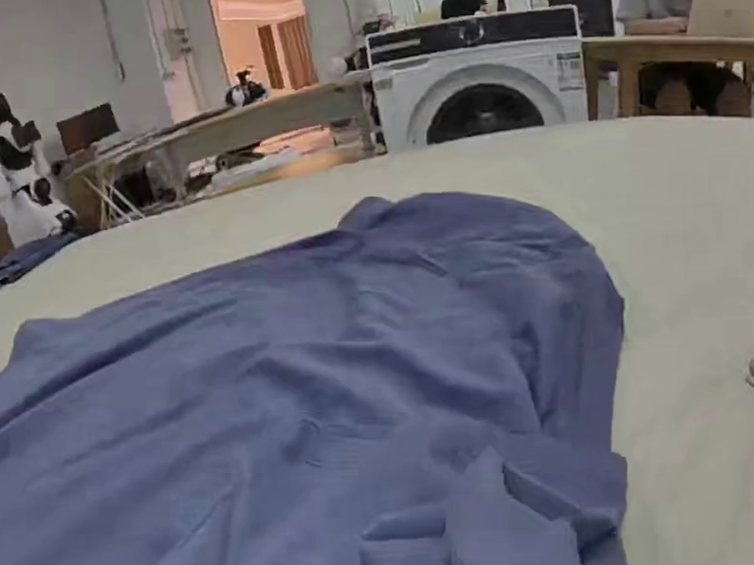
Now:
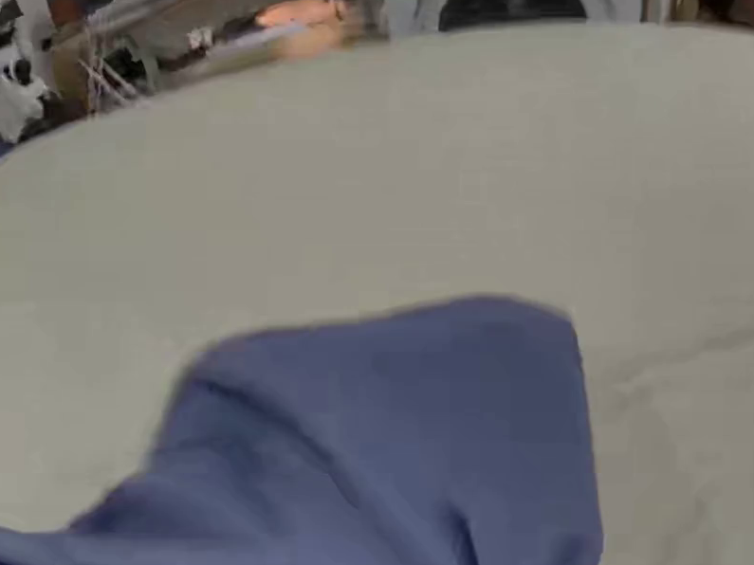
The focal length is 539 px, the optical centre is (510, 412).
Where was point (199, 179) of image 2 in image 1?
[279, 236]
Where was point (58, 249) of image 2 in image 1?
[174, 279]
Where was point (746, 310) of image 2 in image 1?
[619, 247]
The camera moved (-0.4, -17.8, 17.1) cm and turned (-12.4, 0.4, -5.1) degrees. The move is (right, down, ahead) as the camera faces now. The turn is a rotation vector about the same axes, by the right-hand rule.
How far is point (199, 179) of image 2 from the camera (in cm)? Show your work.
In image 1: (279, 236)
Lens distortion: too large to triangulate
Depth ≈ 39.2 cm
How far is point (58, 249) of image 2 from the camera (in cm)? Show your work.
In image 1: (174, 279)
Lens distortion: too large to triangulate
Depth ≈ 35.0 cm
